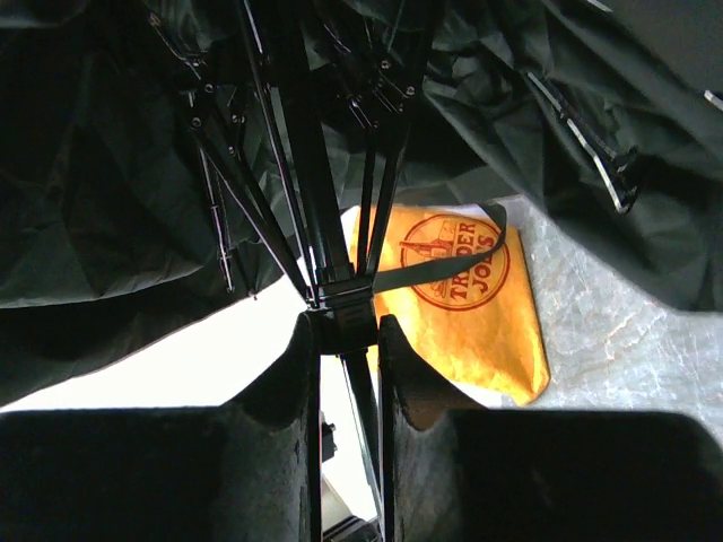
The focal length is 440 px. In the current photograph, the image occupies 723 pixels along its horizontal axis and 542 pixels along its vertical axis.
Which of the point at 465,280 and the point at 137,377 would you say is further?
the point at 137,377

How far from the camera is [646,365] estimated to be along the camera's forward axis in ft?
1.357

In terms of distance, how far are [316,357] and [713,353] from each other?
37.4cm

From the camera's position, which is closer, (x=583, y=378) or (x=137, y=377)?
(x=583, y=378)

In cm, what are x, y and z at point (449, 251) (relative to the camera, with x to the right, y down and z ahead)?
(13.1, -3.2, 65.1)

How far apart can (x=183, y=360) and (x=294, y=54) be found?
75.5cm

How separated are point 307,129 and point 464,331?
0.535 meters

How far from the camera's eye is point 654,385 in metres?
0.404

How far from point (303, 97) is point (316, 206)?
31mm

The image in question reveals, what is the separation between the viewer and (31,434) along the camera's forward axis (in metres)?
0.033

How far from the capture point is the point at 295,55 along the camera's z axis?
0.124 meters

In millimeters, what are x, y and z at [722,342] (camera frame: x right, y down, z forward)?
(278, 54, 336)

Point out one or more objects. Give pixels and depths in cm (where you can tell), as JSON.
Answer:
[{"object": "bag", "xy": [463, 287], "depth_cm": 63.4}, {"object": "hub", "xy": [338, 302], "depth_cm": 13.0}, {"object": "ribs", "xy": [215, 169]}]

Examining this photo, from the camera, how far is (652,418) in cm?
3.4

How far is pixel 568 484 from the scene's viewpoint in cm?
3.1

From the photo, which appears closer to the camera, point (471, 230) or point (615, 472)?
point (615, 472)

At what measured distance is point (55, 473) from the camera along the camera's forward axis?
31mm

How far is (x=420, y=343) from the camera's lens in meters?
0.628
